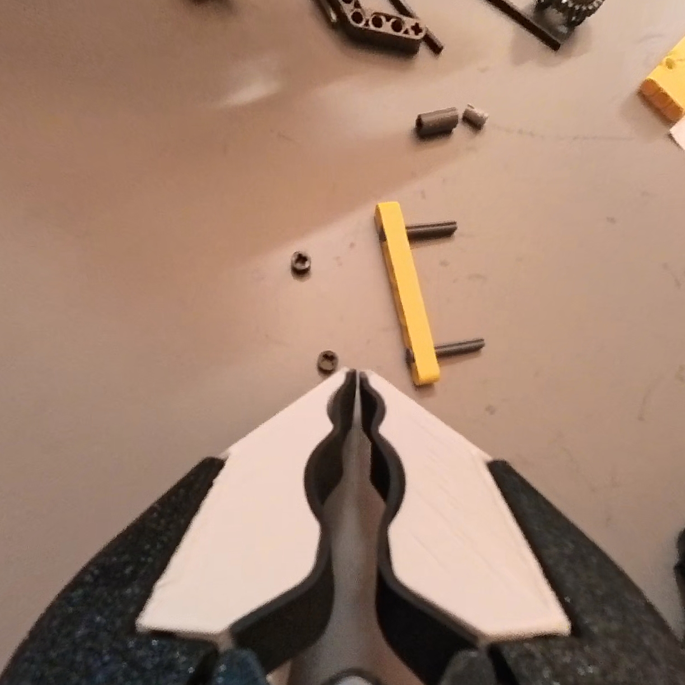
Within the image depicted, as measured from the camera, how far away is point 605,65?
0.224 metres

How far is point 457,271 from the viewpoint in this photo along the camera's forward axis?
0.186m

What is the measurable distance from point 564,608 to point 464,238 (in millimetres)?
154

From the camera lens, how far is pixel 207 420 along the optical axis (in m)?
0.157

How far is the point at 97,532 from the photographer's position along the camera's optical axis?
0.142m

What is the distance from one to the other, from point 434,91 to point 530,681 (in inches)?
8.50

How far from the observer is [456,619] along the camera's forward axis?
0.192 feet

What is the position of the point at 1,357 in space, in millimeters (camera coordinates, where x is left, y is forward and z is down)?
(113, 157, 8)

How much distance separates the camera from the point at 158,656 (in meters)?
0.055

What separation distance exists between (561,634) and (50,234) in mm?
191

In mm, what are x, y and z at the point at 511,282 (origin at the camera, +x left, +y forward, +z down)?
(-69, 187, -22)

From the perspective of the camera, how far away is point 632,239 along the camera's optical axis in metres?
0.200

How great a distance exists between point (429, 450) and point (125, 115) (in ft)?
0.564

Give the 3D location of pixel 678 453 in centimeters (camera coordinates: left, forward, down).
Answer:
(-13.8, 17.2, 4.7)

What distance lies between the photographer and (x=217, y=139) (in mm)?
190

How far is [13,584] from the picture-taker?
135 millimetres
